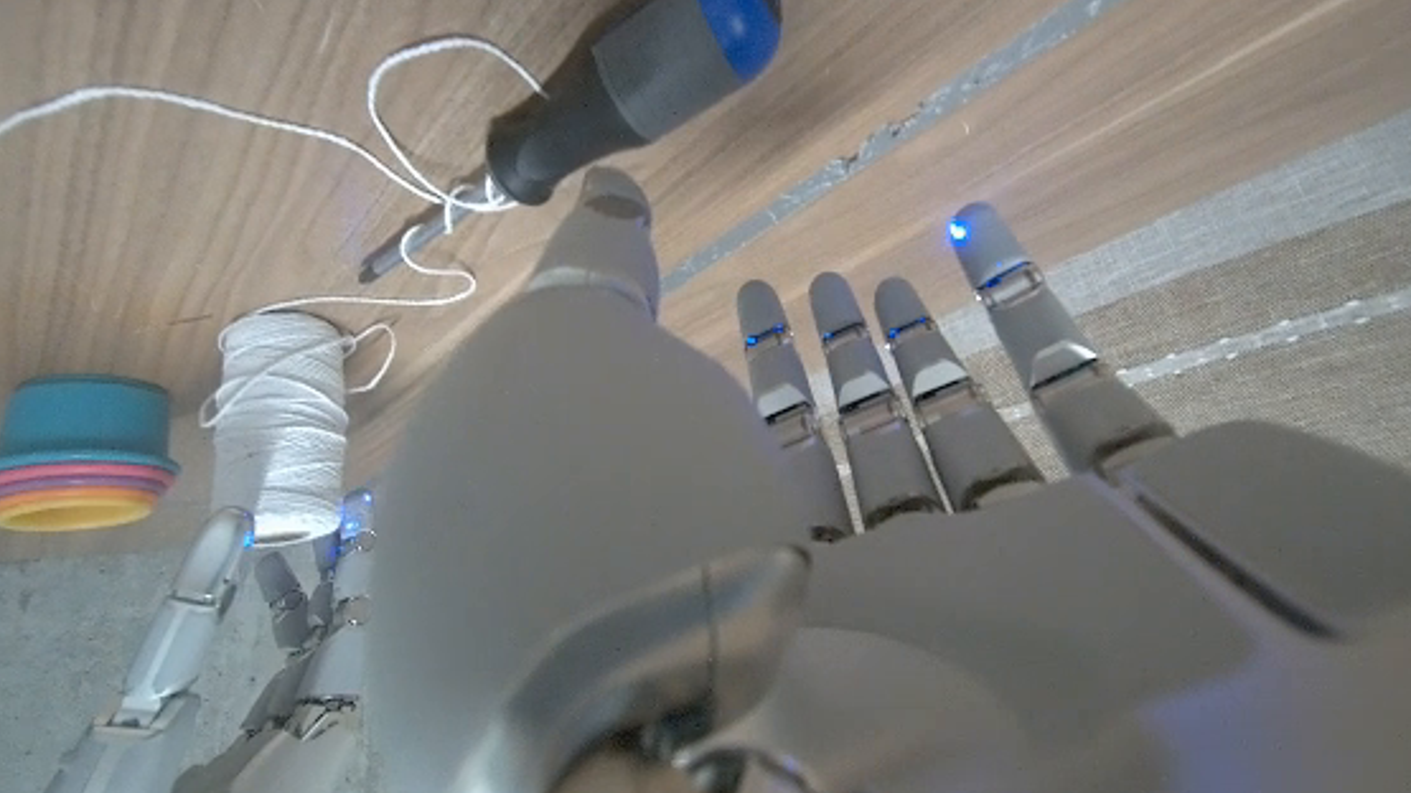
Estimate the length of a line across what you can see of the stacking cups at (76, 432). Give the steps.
Actual span ≈ 8.0 cm
Edges: (76, 377), (76, 529)
Apparent span = 529 - 377 = 152 px
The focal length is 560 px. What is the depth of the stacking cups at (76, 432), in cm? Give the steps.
Distance from the camera = focal length × actual span / apparent span = 560 × 8.0 / 152 = 29.5 cm
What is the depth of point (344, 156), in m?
0.208
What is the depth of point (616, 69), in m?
0.167
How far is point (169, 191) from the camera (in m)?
0.206
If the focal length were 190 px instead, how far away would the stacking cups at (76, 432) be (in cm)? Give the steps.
Distance from the camera = focal length × actual span / apparent span = 190 × 8.0 / 152 = 10.0 cm
